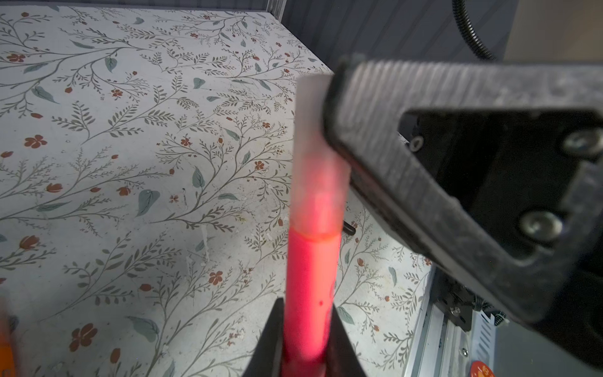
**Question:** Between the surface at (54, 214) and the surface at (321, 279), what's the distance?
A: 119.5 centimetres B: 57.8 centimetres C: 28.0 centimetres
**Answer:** C

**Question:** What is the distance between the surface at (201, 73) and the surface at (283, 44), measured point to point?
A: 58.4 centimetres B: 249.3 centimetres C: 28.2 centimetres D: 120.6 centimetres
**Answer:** C

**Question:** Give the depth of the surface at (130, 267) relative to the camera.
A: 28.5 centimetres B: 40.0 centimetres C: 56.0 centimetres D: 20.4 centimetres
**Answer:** D

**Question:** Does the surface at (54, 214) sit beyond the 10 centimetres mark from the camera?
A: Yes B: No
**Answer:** A

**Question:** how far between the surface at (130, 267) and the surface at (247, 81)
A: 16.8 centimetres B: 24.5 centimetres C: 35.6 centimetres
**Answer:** C

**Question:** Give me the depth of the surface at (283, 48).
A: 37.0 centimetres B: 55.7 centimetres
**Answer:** B

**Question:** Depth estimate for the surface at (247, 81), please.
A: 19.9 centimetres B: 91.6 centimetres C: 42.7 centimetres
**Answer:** C

